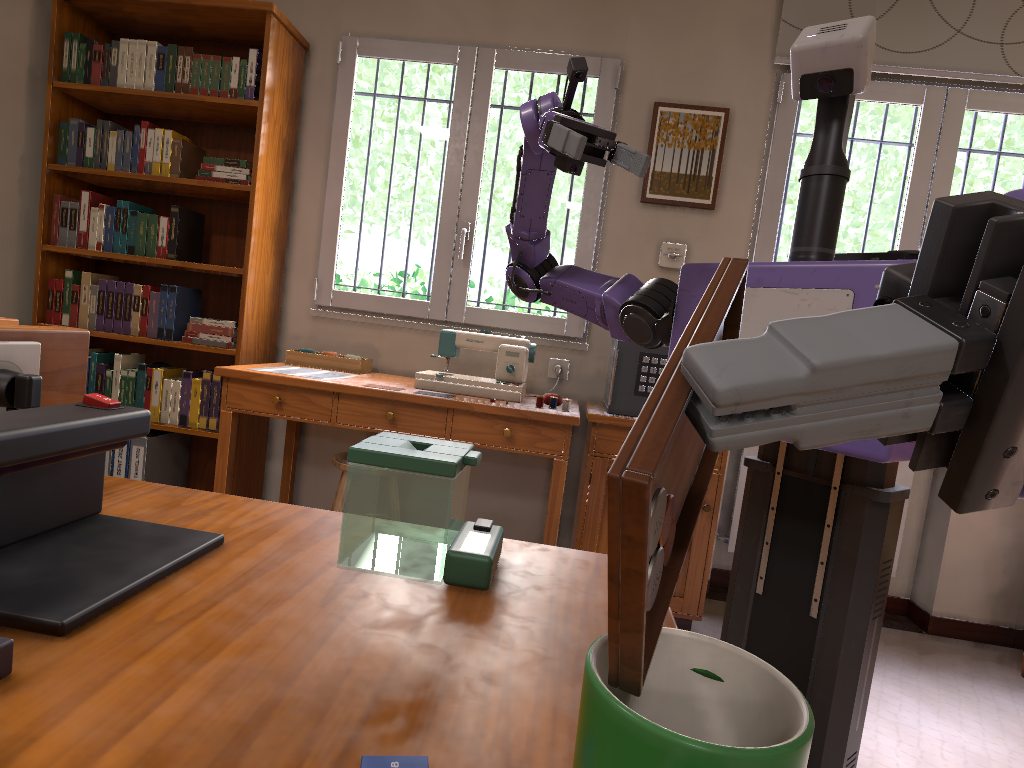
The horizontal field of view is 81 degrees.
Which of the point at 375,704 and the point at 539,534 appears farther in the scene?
the point at 539,534

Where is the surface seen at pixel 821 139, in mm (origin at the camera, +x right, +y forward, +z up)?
(430, 835, 340)

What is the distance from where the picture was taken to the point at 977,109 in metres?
2.296

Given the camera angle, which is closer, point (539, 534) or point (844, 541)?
point (844, 541)

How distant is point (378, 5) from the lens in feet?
8.267

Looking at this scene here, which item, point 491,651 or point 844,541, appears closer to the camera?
point 491,651

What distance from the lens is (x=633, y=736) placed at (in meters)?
0.192

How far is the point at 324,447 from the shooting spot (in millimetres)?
2671

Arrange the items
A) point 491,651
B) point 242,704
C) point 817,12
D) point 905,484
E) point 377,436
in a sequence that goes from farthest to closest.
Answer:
point 905,484 → point 817,12 → point 377,436 → point 491,651 → point 242,704

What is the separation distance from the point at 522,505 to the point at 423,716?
90.55 inches

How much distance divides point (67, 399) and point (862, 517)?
3.433 feet

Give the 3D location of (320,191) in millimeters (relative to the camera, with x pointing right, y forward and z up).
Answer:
(-827, 2596, 832)

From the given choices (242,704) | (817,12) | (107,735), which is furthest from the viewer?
(817,12)

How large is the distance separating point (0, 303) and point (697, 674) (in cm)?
307.4

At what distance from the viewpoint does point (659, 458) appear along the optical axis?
16.8 centimetres

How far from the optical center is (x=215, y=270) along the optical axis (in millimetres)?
2357

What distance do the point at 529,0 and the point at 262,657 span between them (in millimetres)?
2729

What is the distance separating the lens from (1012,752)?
171.1 cm

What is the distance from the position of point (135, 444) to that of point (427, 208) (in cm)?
511.7

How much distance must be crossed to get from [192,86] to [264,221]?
0.574 metres

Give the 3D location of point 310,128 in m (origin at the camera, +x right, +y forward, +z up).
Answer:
(-0.866, 2.583, 1.098)

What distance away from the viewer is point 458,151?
249.7 centimetres

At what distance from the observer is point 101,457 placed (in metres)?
0.522
